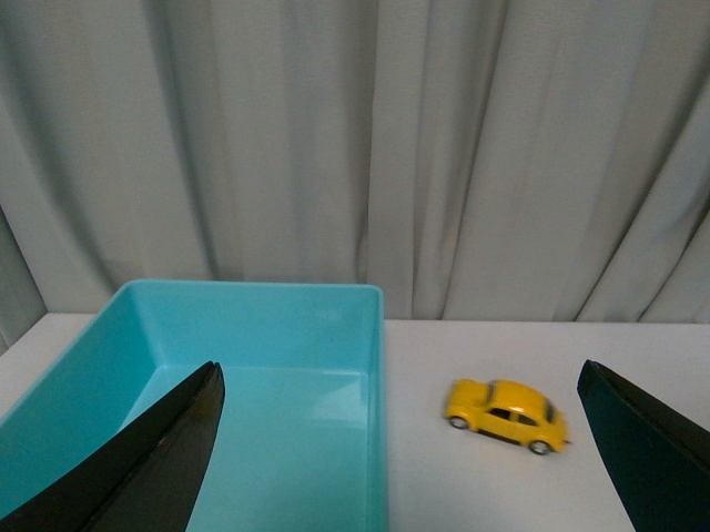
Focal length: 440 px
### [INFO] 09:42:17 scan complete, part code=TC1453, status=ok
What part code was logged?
TC1453

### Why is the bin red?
The bin isn't red; it's turquoise blue.

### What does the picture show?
A small toy car sits beside an open plastic bin on a white surface, with a pale curtain behind and dark gripper fingers in front.

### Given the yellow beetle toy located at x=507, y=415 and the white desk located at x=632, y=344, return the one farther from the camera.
The white desk.

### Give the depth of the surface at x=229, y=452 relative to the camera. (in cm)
About 37.7 centimetres.

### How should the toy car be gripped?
Gently, across its sides.

